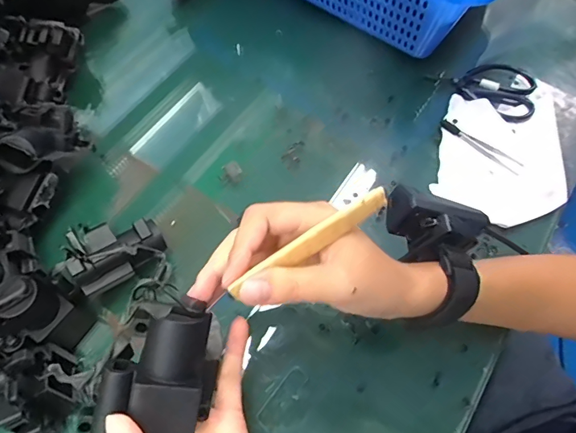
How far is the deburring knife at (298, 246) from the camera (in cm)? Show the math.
Edge pixels: (231, 296), (386, 192)
Real span across the line of sight ≈ 10.0 cm
Apparent span = √((386 − 231)² + (296 − 192)²) = 187 px
Focal length ≈ 420 px
Depth = focal length × real span ÷ apparent span = 420 × 10.0 ÷ 187 = 22.5 cm
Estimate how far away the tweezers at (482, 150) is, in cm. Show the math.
Edge pixels: (440, 123), (517, 171)
Real span across the line of sight ≈ 9.4 cm
Apparent span = √((517 − 440)² + (171 − 123)²) = 91 px
Depth = focal length × real span ÷ apparent span = 420 × 9.4 ÷ 91 = 43.4 cm
